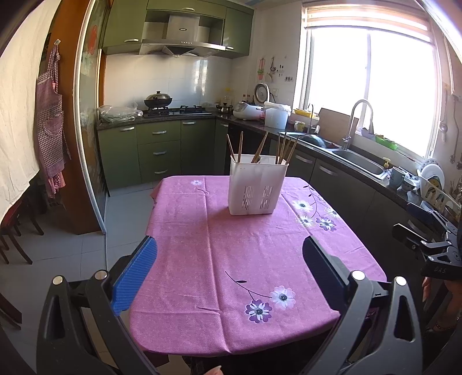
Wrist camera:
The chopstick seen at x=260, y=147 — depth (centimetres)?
45.3 centimetres.
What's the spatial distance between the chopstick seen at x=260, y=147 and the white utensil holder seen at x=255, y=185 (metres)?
0.101 metres.
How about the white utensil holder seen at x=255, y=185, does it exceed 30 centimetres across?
No.
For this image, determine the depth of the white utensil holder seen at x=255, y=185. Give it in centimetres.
44.3 centimetres.
